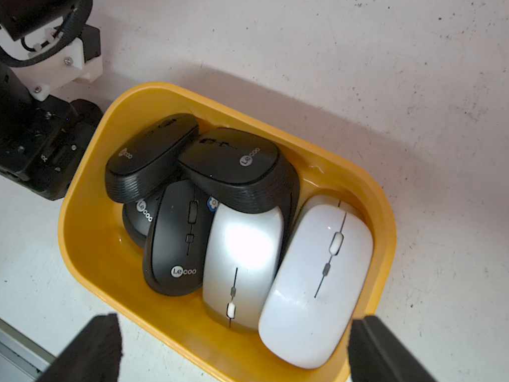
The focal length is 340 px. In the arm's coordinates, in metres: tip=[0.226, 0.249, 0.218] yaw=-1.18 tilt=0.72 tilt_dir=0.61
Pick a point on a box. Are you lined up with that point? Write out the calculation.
Box: at (101, 158)
Going straight down, the gripper lands at: (286, 271)
Error right in the image ≈ -0.160 m
Error up in the image ≈ 0.086 m
Image right, in the arm's axes = (cos(yaw), sin(yaw)) = (cos(-1.18), sin(-1.18)) = (0.381, -0.925)
Image up, in the arm's axes = (-sin(yaw), cos(yaw)) = (0.925, 0.381)
Move = error right · image right + error up · image up = -0.160 · (0.381, -0.925) + 0.086 · (0.925, 0.381) = (0.019, 0.181) m
New position = tip + move = (0.226, 0.249) + (0.019, 0.181) = (0.245, 0.430) m
Length of the move = √(0.019² + 0.181²) = 0.182 m
Lined up (within 0.02 m)? 0.182 ≥ 0.02, so no
